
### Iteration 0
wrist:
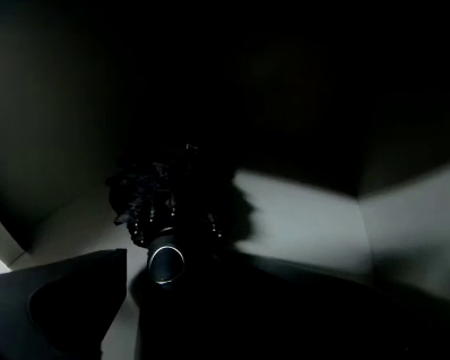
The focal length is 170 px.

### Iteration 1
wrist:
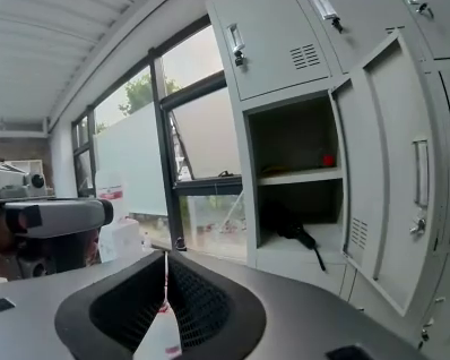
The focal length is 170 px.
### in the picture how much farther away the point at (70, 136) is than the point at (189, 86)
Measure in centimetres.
By about 103.7 centimeters.

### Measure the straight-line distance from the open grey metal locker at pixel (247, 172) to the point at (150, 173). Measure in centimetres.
Close to 146.9 centimeters.

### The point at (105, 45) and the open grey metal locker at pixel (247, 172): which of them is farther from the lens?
My answer is the point at (105, 45).

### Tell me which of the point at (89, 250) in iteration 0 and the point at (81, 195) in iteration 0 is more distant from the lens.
I think the point at (81, 195) in iteration 0.

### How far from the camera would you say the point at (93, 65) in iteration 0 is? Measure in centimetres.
Maybe 11.5 centimeters.

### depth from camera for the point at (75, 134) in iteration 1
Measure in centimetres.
It's 243.9 centimeters away.

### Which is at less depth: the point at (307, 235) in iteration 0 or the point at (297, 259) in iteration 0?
The point at (297, 259) in iteration 0.

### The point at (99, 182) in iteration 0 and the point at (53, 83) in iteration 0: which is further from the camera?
The point at (99, 182) in iteration 0 is further.

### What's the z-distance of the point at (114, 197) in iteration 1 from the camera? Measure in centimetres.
Approximately 115.9 centimeters.

